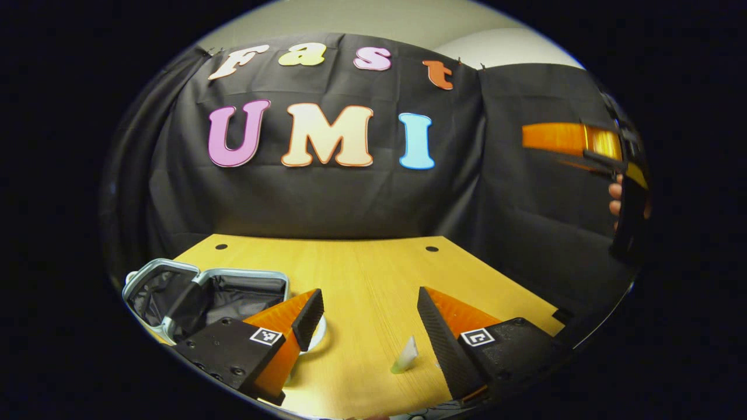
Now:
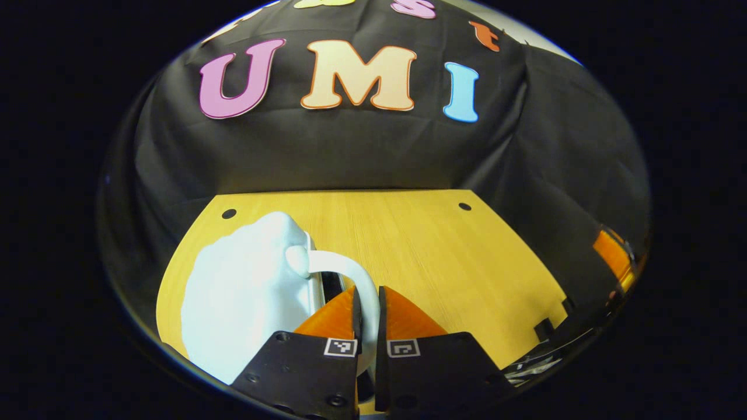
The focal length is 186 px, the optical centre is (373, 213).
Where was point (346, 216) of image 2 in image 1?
[314, 257]
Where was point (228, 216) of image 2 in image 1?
[220, 248]
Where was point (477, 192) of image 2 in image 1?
[450, 237]
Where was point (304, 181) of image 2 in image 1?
[285, 229]
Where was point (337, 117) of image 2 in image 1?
[310, 174]
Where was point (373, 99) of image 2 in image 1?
[337, 157]
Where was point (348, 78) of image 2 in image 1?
[317, 139]
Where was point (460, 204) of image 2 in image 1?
[427, 247]
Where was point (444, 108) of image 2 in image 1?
[401, 159]
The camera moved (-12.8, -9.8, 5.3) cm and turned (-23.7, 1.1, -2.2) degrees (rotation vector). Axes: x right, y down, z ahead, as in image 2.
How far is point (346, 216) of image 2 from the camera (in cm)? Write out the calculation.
In image 1: (314, 257)
Lens distortion: too large to triangulate
Depth by eye: about 53.3 cm
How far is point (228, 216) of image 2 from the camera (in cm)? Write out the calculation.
In image 1: (220, 248)
Lens distortion: too large to triangulate
Depth by eye: about 46.3 cm
